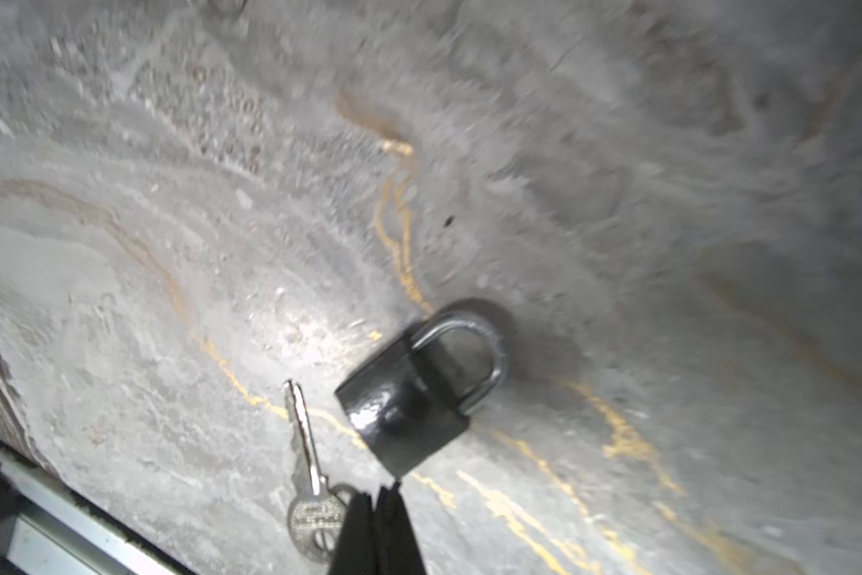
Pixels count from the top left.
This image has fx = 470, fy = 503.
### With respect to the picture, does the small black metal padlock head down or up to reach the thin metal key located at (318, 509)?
down

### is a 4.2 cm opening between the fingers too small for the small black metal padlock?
Nope

